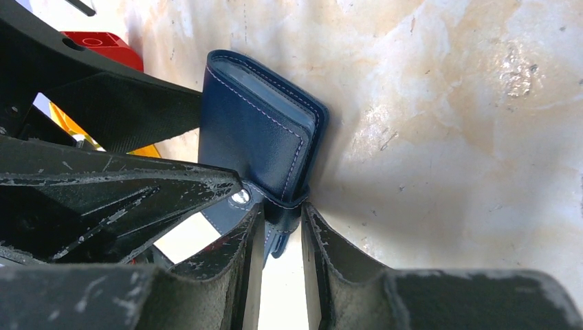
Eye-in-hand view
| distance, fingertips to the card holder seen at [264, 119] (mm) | 46 |
